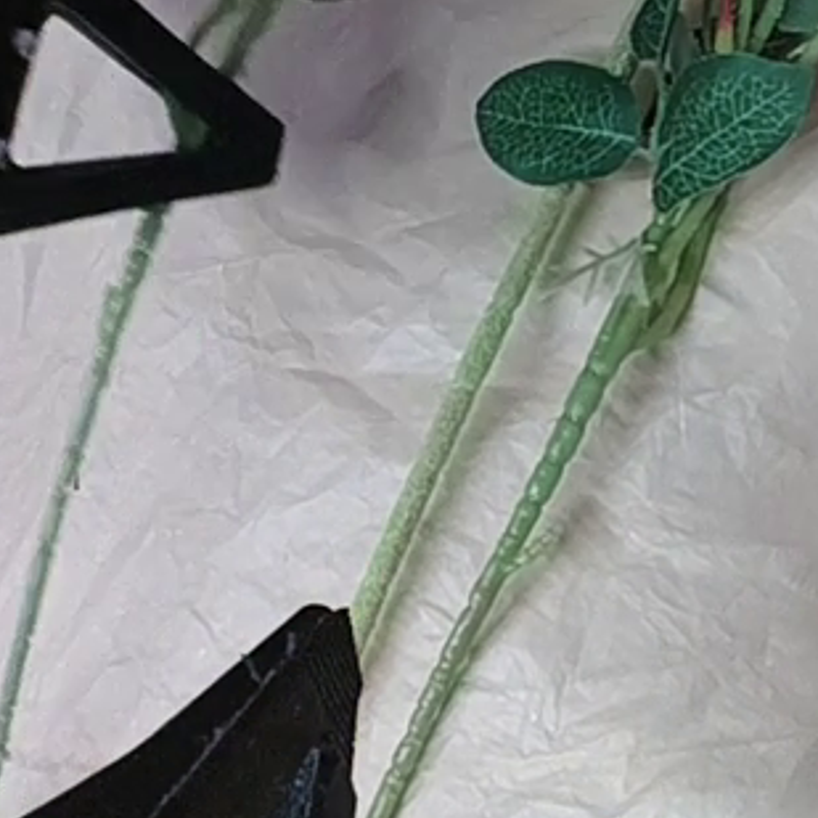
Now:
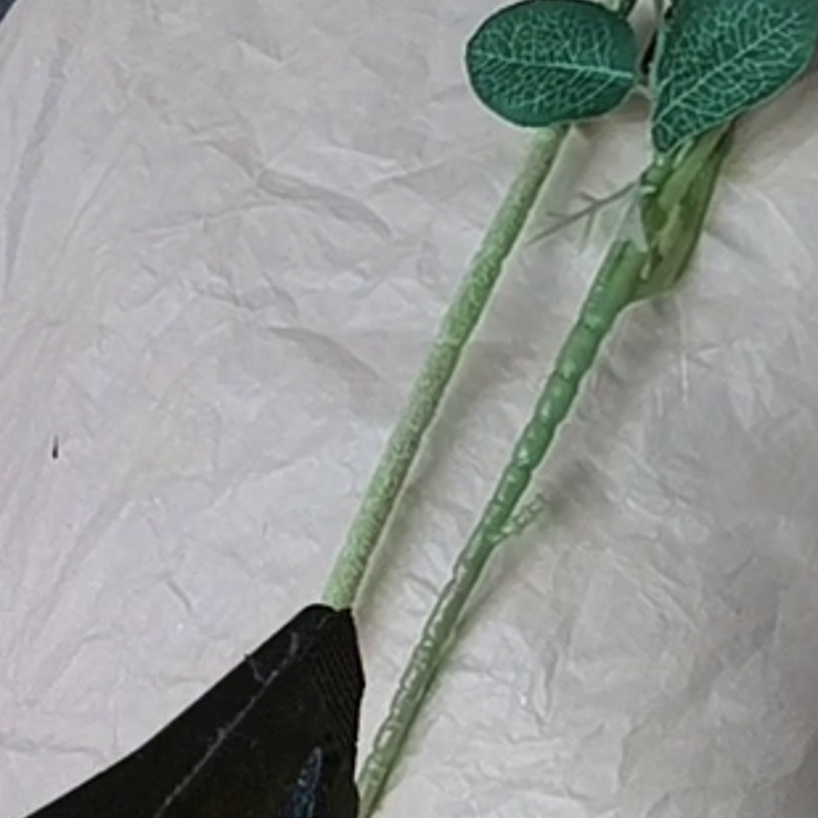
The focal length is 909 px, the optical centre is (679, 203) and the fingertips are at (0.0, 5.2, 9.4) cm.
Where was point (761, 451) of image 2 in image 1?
[753, 488]
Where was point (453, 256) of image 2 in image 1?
[465, 305]
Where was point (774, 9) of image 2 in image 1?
[767, 81]
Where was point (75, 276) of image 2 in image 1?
[94, 315]
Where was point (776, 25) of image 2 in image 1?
[769, 96]
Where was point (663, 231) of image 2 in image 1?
[663, 286]
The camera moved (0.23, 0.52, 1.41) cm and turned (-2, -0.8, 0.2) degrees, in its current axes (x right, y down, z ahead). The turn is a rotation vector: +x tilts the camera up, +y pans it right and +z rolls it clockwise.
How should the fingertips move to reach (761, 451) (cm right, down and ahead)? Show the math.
Match in image 1: (753, 488)
Lens distortion: small
With the camera's turn undone = (753, 488) rotated by (2, 0.8, -0.2) degrees = (766, 454)
Parallax in x = 766 − 761 = 5 px, too small to triangulate
Estimated depth ≈ 15.9 cm
Right of the camera ≈ 1.5 cm
Down from the camera ≈ 4.5 cm
Offset = (right, down, depth) − fingertips = (1.5, 4.5, 15.9) − (0.0, 5.2, 9.4) = (1.5, -0.7, 6.5) cm
Is that point where the fingertips would close? no
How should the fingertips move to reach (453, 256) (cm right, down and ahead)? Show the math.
Match in image 1: (465, 305)
Lens distortion: small
With the camera's turn undone = (465, 305) rotated by (2, 0.8, -0.2) degrees = (479, 273)
Parallax in x = 479 − 453 = 26 px
Pixels from centre = 479 − 679 = -200 px
Depth = (focal length × move right − pixels from centre × move ahead) ÷ parallax = (909 × 0.23 − (-200) × 1.41) ÷ 26 = (209.07 − (-282)) ÷ 26 = 491.07 ÷ 26 = 18.9 cm
Right of the camera = (x − centre x) × depth ÷ focal length = (453 − 679) × 18.9 ÷ 909 = -4.7 cm
Down from the camera = (y − centre y) × depth ÷ focal length = (256 − 203) × 18.9 ÷ 909 = 1.1 cm
Offset = (right, down, depth) − fingertips = (-4.7, 1.1, 18.9) − (0.0, 5.2, 9.4) = (-4.7, -4.1, 9.5) cm
Is that point where the fingertips would close? no
